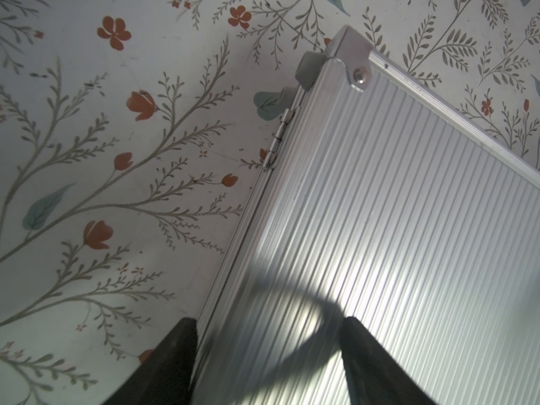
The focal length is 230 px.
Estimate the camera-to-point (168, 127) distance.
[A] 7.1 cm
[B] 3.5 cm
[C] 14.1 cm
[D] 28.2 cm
C
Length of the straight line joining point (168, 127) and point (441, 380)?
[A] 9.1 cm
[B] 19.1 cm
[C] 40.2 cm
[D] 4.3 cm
B
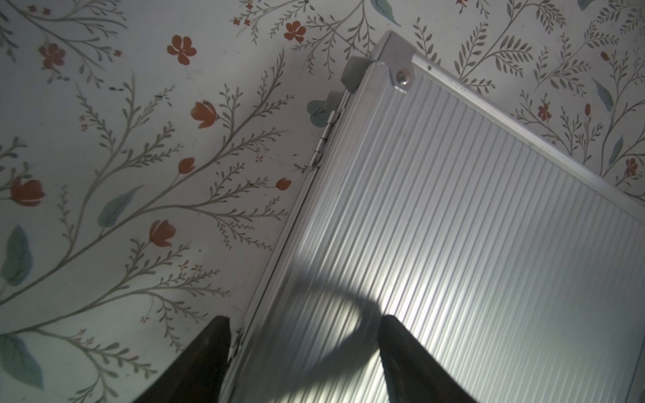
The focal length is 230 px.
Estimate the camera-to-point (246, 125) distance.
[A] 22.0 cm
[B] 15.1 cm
B
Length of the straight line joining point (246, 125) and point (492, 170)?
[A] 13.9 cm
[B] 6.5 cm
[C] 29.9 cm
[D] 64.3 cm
A
